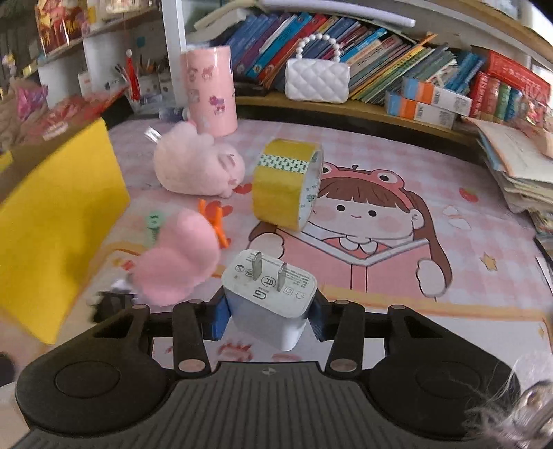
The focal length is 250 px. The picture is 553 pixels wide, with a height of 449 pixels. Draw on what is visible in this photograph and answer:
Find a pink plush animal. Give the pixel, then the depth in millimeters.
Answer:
(194, 166), 269 millimeters

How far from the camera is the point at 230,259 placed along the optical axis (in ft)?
0.774

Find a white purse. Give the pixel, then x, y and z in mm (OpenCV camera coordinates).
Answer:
(316, 81), at (96, -283, 431)

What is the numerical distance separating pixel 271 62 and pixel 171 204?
404 mm

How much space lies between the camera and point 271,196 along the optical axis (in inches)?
8.67

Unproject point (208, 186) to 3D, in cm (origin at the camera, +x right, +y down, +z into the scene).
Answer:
(-6.6, -4.8, 28.3)

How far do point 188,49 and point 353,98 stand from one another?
1.233 feet

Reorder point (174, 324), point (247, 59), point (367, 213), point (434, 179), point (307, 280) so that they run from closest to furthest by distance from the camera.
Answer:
point (174, 324) → point (307, 280) → point (367, 213) → point (434, 179) → point (247, 59)

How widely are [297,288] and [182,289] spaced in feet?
0.361

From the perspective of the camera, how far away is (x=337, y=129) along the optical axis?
1.585ft

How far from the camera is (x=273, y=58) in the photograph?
474 millimetres

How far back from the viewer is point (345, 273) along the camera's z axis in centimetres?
22.0

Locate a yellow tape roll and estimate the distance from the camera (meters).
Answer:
(282, 188), 0.212 meters

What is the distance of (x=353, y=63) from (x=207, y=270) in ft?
1.606

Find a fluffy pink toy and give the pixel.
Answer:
[176,266]

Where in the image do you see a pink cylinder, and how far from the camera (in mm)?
[211, 90], 378 mm

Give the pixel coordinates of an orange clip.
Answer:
[213, 221]

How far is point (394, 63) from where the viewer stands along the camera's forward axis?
1.299 ft

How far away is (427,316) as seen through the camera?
0.591 ft

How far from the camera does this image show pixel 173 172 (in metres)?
0.276

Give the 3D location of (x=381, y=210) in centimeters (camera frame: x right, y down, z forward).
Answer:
(13.5, -2.2, 28.1)

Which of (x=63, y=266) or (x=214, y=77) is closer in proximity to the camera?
(x=63, y=266)

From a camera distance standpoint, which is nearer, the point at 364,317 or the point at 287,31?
the point at 364,317
